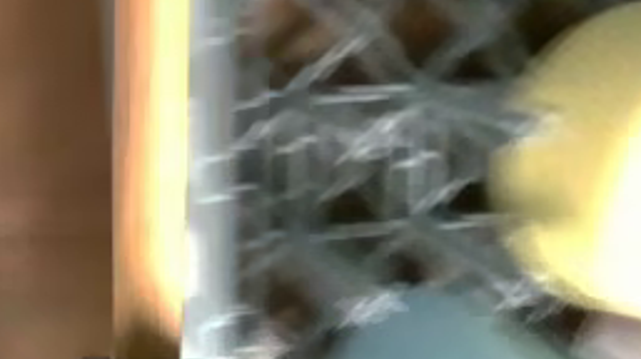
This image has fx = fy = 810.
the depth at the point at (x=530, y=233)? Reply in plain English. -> Its depth is about 32.0cm.
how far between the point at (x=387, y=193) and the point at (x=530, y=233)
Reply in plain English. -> I get 5.4cm.
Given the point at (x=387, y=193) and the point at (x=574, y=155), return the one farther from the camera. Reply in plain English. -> Probably the point at (x=387, y=193).
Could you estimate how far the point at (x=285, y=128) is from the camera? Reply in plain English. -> Its depth is about 31.9cm.
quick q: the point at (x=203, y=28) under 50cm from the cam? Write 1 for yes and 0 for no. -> 1
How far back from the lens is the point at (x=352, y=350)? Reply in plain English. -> I'd say 32.7cm.
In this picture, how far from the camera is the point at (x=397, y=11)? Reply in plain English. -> Depth: 33.0cm.
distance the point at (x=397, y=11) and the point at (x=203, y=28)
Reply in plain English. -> Close to 8.1cm.
